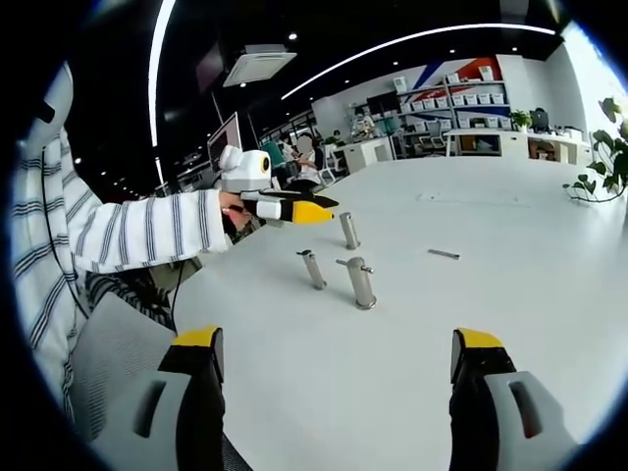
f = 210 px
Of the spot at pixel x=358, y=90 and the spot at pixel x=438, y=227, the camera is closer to the spot at pixel x=438, y=227.
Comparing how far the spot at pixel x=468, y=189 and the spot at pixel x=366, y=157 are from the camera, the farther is the spot at pixel x=366, y=157.
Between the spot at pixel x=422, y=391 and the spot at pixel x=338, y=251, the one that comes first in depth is the spot at pixel x=422, y=391.
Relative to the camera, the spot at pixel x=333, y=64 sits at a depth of 320.2 centimetres.
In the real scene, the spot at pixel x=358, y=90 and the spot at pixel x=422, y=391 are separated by 630.8 centimetres, point to point.
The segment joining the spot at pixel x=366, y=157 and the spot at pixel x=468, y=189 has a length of 322.4 centimetres.
